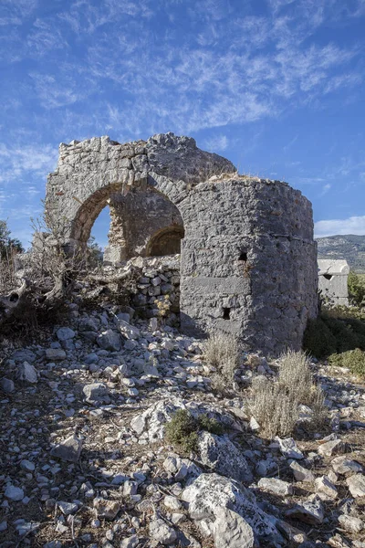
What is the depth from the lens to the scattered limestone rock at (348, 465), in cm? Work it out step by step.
Edge pixels: (333, 470), (361, 465)
Actual size across the view ≈ 26.2 cm
Size in the image = sqrt((361 - 333)^2 + (470 - 465)^2) = 28 px
Focal length ≈ 400 px
Depth = focal length * actual size / size in the image = 400 * 26.2 / 28 = 374.3 cm
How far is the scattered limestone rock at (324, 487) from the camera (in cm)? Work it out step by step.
Edge pixels: (315, 479), (336, 498)
Actual size across the view ≈ 23.9 cm
Size in the image = sqrt((336 - 315)^2 + (498 - 479)^2) = 28 px
Depth = focal length * actual size / size in the image = 400 * 23.9 / 28 = 341.4 cm
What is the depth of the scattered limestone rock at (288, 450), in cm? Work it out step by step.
Edge pixels: (275, 437), (303, 458)
Actual size across the view ≈ 34.4 cm
Size in the image = sqrt((303 - 275)^2 + (458 - 437)^2) = 35 px
Depth = focal length * actual size / size in the image = 400 * 34.4 / 35 = 393.1 cm
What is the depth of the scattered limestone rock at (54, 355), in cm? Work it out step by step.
Edge pixels: (45, 354), (66, 354)
Actual size across the view ≈ 27.6 cm
Size in the image = 66 - 45 = 21 px
Depth = focal length * actual size / size in the image = 400 * 27.6 / 21 = 525.7 cm
